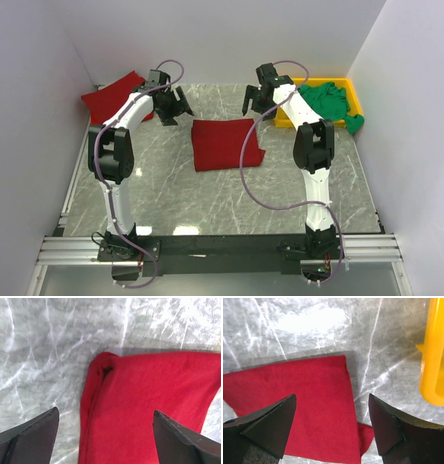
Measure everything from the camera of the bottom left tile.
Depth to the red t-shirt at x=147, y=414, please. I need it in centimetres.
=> 27.6 cm
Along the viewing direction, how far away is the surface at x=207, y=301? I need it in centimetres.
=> 27.9 cm
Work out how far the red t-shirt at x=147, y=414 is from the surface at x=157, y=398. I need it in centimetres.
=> 2.9 cm
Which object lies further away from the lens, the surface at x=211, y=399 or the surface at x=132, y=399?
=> the surface at x=211, y=399
